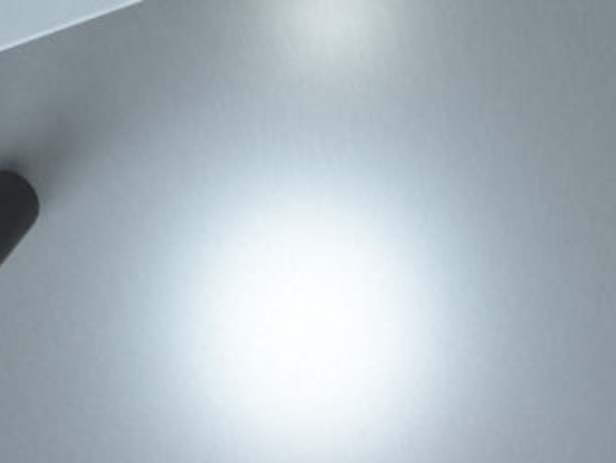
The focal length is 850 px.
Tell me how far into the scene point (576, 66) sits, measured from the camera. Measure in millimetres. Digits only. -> 1033
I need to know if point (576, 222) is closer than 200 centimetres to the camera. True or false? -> true
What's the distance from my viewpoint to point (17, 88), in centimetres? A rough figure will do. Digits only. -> 102
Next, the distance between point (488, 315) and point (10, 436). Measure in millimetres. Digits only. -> 700
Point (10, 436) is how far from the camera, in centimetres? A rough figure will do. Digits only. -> 119
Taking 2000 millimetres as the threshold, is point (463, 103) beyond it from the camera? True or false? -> false
